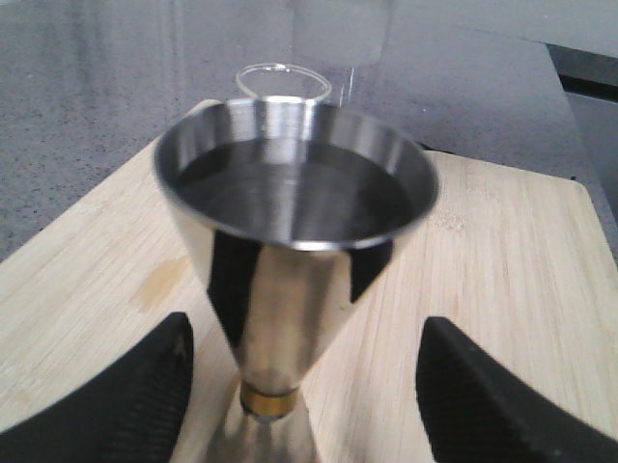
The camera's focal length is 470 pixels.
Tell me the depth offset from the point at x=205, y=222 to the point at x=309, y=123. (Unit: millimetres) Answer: 33
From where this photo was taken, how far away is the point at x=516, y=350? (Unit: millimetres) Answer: 201
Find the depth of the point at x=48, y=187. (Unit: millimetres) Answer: 282
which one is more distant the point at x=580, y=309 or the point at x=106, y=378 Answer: point at x=580, y=309
